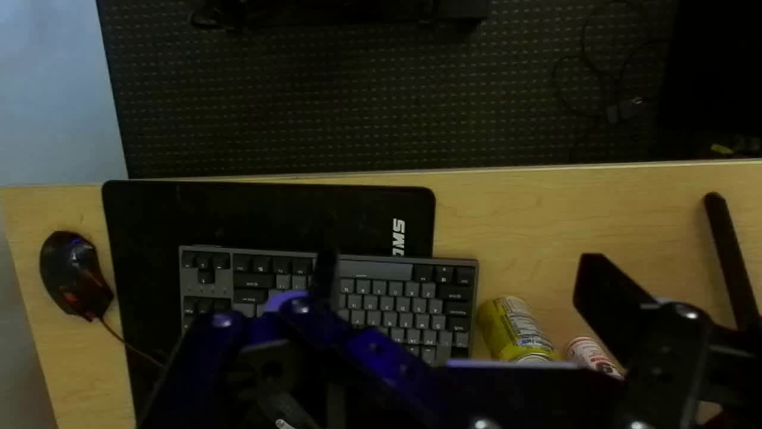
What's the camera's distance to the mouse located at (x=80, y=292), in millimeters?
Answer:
533 mm
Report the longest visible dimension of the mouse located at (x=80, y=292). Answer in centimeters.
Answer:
12.1 cm
